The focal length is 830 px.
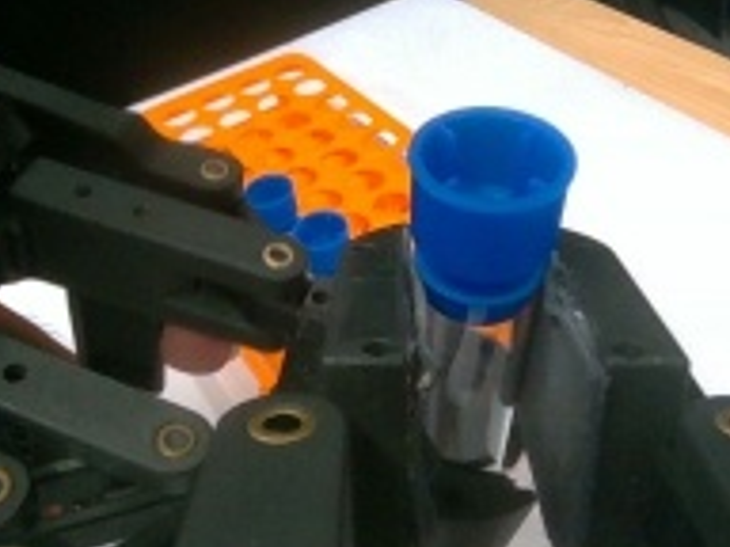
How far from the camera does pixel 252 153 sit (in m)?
0.405

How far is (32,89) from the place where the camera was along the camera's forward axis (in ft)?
0.481

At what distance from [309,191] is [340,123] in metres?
0.054

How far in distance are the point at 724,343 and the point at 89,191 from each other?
0.935 feet

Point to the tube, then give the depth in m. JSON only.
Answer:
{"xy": [465, 370], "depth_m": 0.084}

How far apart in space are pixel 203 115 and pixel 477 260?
383 mm

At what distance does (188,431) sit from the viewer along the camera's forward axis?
0.358 feet

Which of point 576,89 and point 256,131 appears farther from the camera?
point 576,89

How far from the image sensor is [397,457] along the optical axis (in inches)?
3.02

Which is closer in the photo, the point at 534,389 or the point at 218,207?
the point at 534,389

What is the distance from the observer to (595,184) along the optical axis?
42.8 cm

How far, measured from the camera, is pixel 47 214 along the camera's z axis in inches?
5.24

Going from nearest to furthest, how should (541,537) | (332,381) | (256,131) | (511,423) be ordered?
1. (332,381)
2. (511,423)
3. (541,537)
4. (256,131)

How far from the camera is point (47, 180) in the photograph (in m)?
0.135

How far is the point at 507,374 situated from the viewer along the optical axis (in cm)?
8.7

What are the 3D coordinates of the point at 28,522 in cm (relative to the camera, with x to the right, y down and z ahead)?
(-4.0, 3.0, 10.0)

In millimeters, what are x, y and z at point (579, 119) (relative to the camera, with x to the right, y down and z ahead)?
(124, -89, 471)

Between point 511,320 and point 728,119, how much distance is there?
0.462 meters
